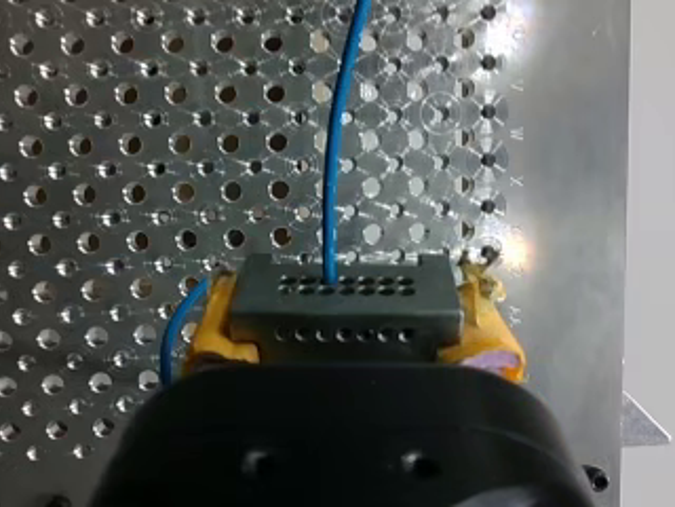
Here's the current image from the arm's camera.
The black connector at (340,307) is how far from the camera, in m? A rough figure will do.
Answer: 0.12
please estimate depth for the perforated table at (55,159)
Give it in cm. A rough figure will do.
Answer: 27
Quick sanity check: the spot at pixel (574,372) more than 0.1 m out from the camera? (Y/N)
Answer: Y
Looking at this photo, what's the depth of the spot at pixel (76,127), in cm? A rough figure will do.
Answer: 27
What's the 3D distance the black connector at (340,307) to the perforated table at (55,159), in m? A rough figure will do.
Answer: 0.20
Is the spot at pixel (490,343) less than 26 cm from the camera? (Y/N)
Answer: Y
